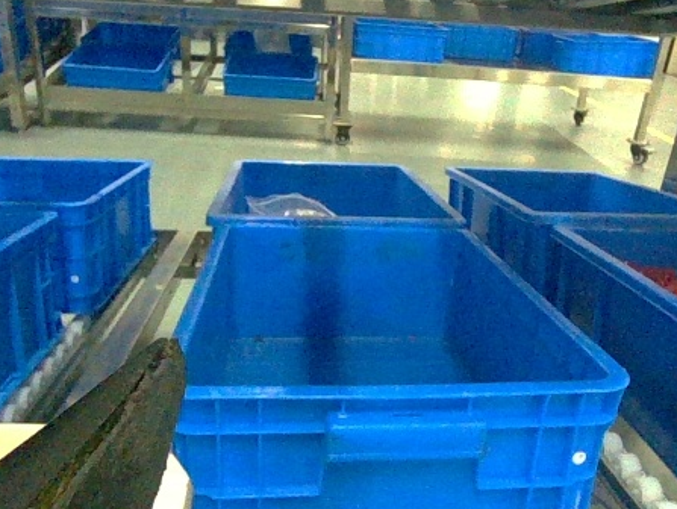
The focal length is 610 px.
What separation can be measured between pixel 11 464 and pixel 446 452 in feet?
1.16

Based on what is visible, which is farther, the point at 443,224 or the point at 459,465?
the point at 443,224

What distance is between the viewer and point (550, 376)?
1.692ft

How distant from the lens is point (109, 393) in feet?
0.28

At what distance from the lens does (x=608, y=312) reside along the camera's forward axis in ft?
2.27

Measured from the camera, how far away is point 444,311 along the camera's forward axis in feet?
2.74

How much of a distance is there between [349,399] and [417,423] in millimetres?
47

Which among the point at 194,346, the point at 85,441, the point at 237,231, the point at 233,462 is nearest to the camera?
the point at 85,441

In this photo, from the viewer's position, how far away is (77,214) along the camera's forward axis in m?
0.84

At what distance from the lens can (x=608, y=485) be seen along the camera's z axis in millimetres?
553

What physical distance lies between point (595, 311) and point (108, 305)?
681 mm

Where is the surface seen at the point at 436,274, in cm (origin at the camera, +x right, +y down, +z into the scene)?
(13.3, 2.7, 82.2)

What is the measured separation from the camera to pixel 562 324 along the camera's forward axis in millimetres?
503

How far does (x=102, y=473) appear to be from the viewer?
0.08 metres

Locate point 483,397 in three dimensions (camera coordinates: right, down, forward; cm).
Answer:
(9.3, 9.2, 39.0)

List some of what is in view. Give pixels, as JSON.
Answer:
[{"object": "open blue crate", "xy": [389, 382]}]

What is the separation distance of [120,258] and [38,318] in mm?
251

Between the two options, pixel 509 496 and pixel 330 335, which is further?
pixel 330 335
